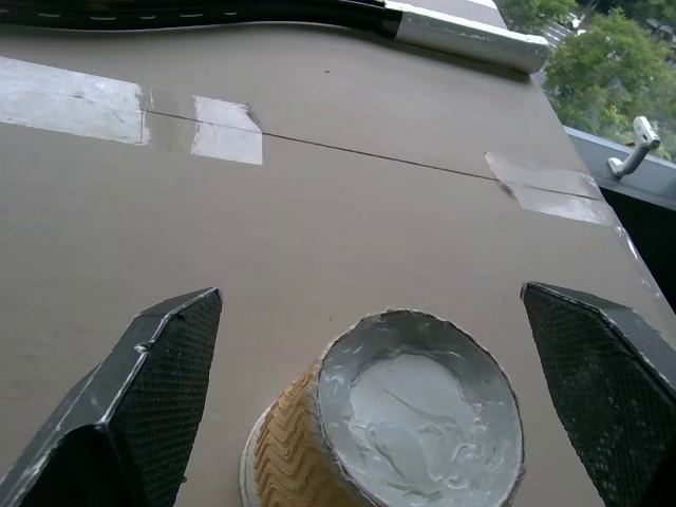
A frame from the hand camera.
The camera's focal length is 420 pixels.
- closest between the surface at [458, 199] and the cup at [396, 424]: the cup at [396, 424]
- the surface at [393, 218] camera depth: 0.238 metres
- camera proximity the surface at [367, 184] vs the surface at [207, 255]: the surface at [207, 255]
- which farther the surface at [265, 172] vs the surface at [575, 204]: the surface at [575, 204]
